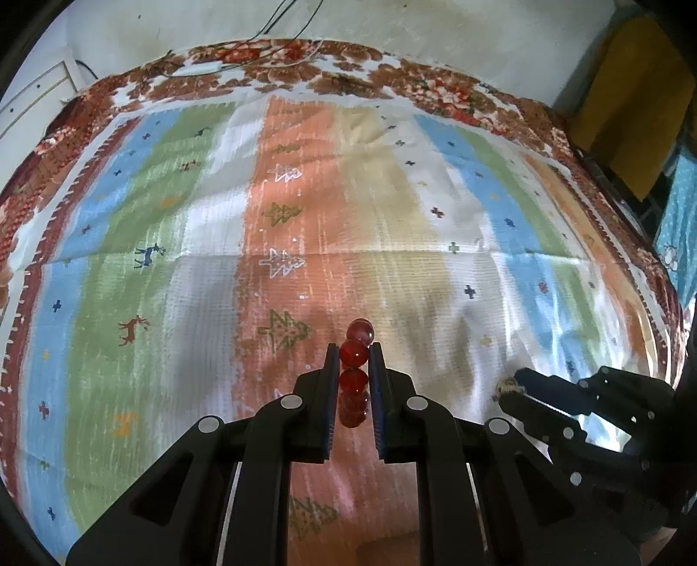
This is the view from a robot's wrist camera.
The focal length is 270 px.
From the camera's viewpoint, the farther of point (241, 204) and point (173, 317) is point (241, 204).
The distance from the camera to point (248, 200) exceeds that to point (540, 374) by 145mm.
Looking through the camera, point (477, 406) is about 207mm away.
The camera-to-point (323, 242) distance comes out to 268mm.
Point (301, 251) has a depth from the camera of 257mm.
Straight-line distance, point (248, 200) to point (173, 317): 156mm.
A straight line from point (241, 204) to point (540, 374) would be 316mm long.
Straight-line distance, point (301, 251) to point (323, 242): 26mm.
